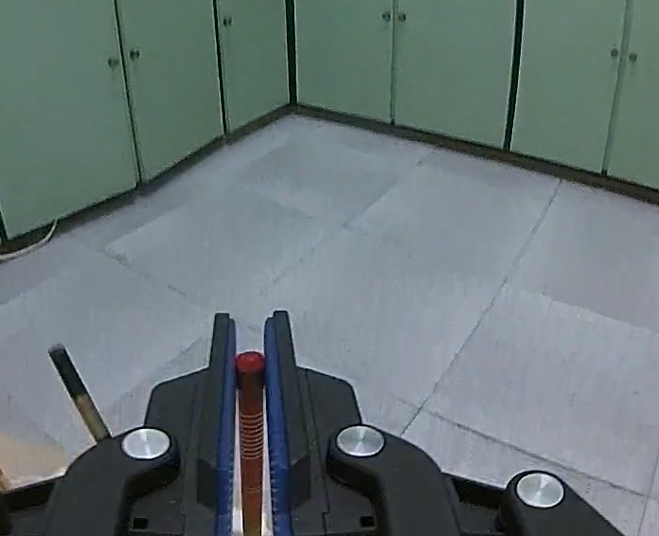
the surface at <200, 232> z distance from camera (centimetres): 162.8
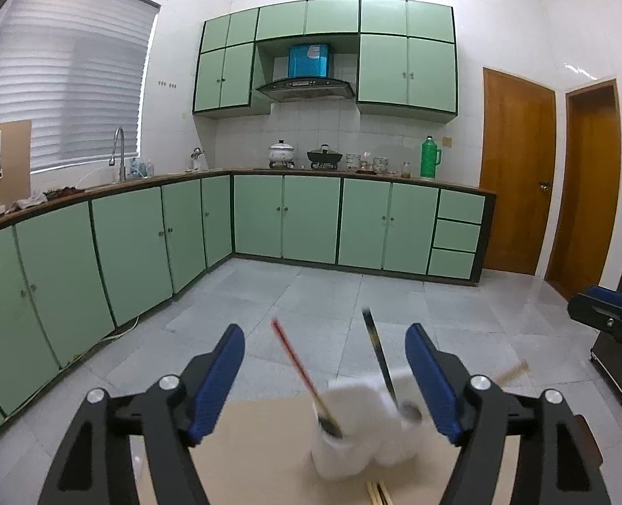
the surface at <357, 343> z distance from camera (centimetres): 132.0
